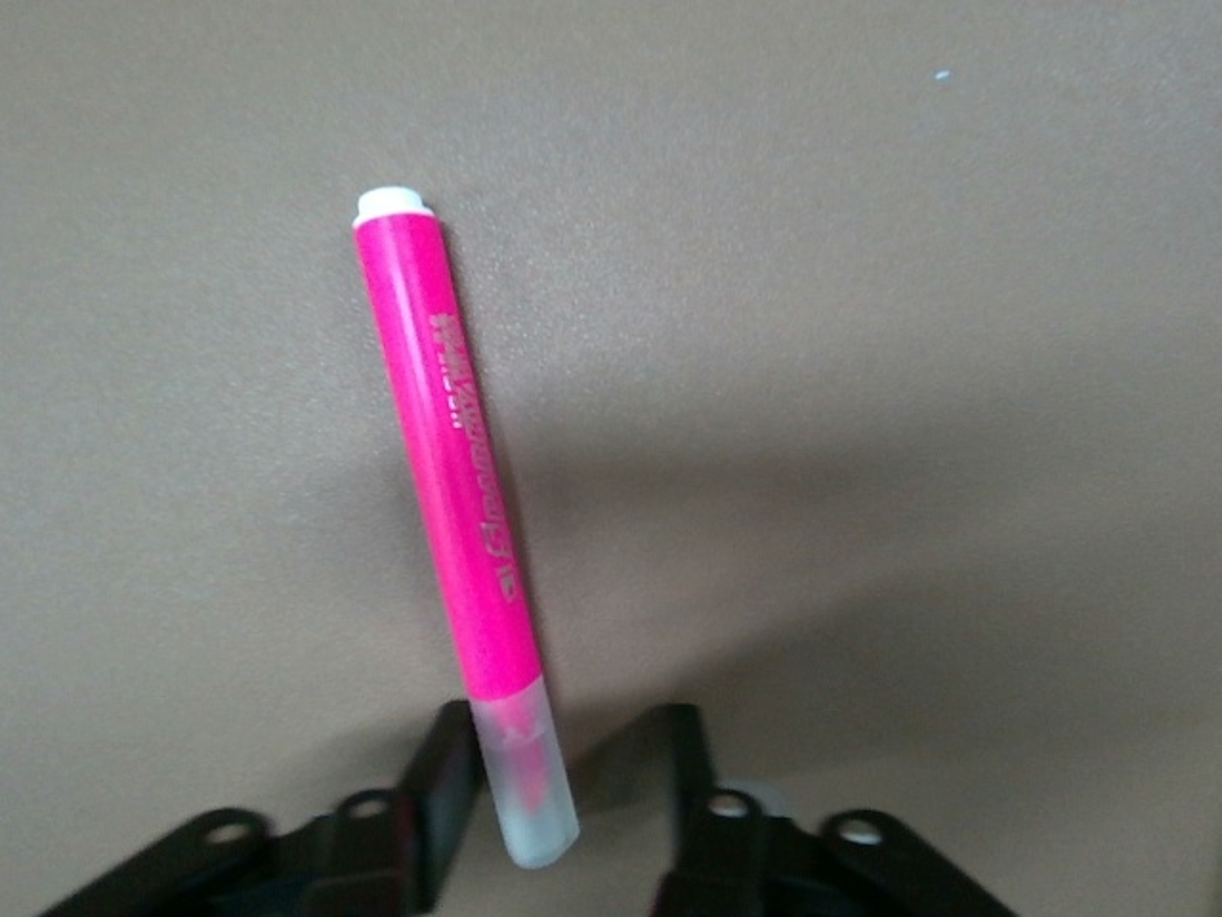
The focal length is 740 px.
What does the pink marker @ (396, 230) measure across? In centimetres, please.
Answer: Around 1.4 cm, I'd say.
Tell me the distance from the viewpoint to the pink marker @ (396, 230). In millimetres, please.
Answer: It's roughly 127 mm from the lens.
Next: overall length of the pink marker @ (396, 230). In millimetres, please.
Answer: My estimate is 129 mm.
